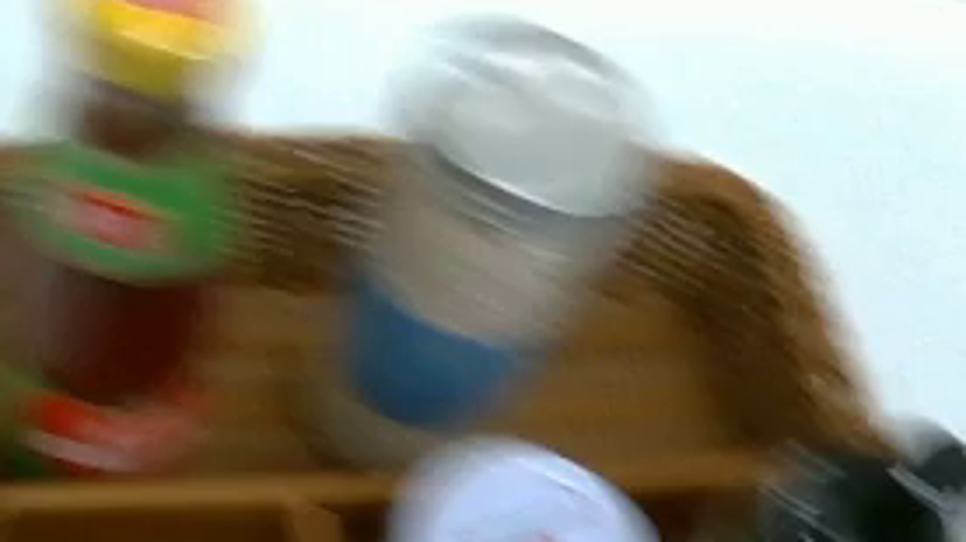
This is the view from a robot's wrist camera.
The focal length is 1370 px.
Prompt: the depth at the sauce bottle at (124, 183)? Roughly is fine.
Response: 29 cm

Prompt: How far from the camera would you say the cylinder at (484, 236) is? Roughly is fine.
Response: 33 cm

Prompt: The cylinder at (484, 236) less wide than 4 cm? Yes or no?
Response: No

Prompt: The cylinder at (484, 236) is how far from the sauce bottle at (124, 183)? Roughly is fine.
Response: 9 cm

